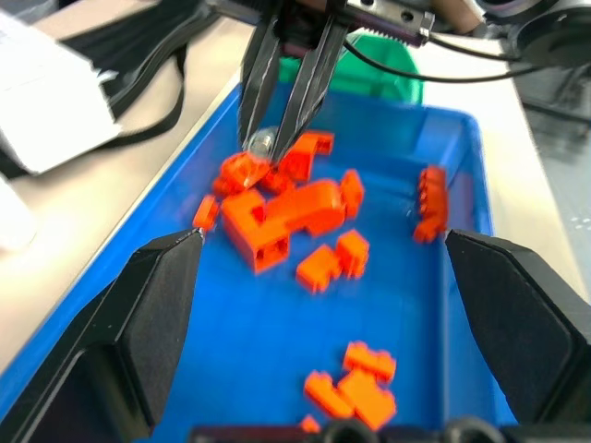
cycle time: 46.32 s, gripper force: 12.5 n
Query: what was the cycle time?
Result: the cycle time was 46.32 s.
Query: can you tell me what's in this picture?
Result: a robot gripper reaches into a blue bin holding scattered orange plastic pieces, with a green container behind it and a pale tabletop around it.
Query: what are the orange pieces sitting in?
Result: a blue bin
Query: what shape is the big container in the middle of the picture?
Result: it's a rectangular open-topped bin with raised sides.
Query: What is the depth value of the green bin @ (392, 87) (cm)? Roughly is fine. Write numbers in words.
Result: Thirty-five centimetres
